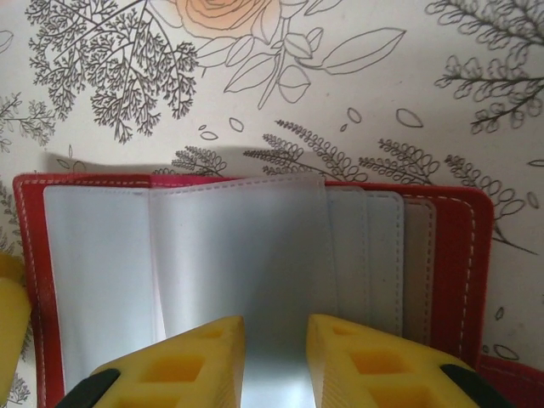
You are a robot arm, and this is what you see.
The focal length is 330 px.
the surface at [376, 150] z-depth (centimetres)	8.4
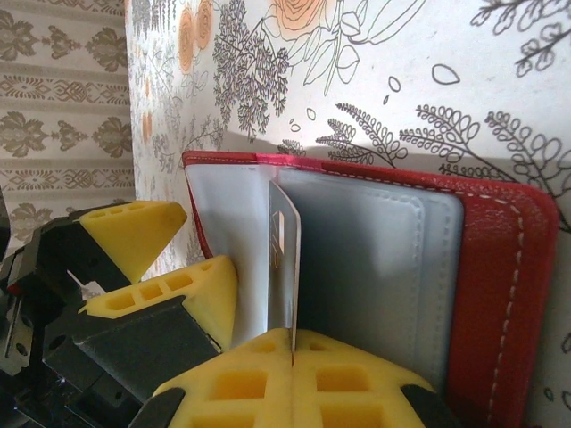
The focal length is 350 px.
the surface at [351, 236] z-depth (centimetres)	8.6
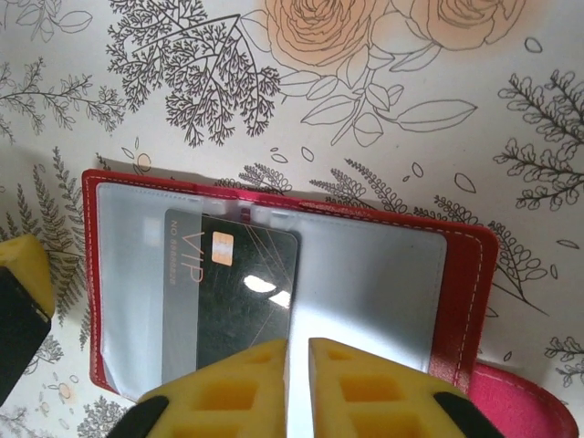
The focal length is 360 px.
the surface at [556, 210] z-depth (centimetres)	9.1
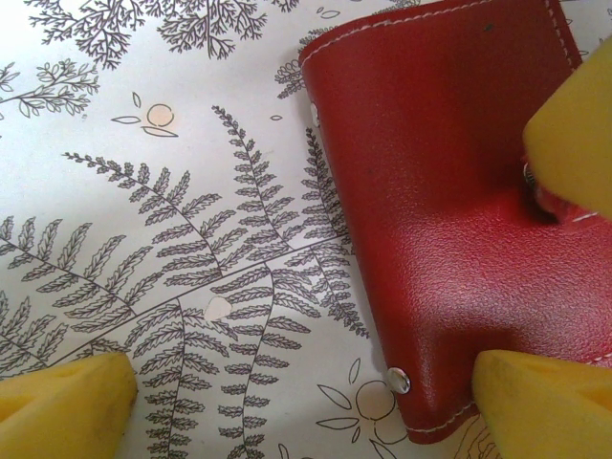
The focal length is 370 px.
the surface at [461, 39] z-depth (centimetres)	9.5
